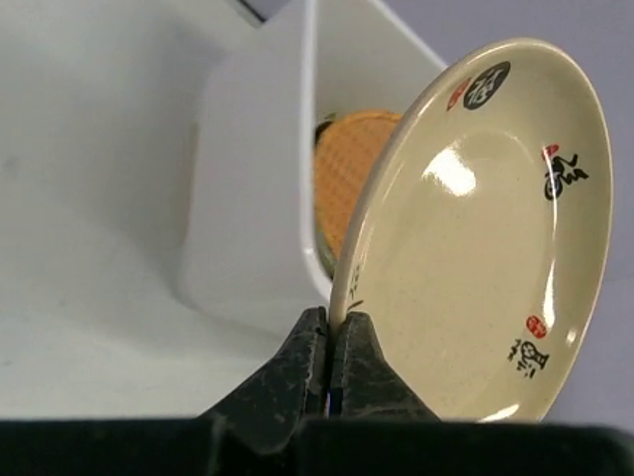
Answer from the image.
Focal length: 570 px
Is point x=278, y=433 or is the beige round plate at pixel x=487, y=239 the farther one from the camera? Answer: The beige round plate at pixel x=487, y=239
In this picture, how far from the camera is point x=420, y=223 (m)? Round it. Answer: 0.18 m
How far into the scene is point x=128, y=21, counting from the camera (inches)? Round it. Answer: 19 in
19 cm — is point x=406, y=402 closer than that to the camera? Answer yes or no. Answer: Yes
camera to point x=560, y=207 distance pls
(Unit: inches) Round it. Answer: 9 in
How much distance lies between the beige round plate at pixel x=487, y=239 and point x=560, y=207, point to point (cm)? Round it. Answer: 4 cm
